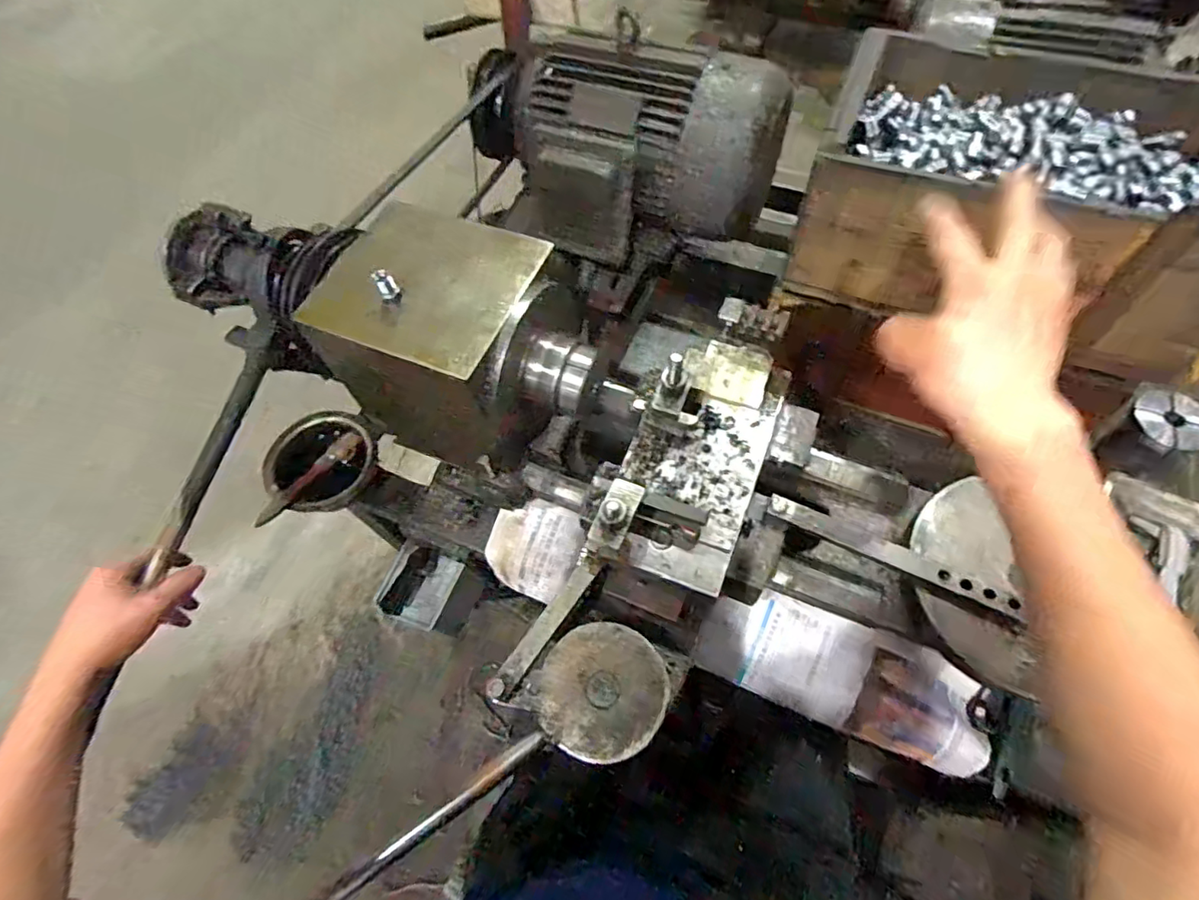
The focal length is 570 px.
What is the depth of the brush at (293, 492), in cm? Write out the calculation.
Edges: (253, 525), (359, 435)
Real size parallel to the image plane ≈ 16.6 cm
Size in the image = √((359 − 253)² + (525 − 435)²) = 139 px
Depth = focal length × real size ÷ size in the image = 570 × 16.6 ÷ 139 = 68.1 cm
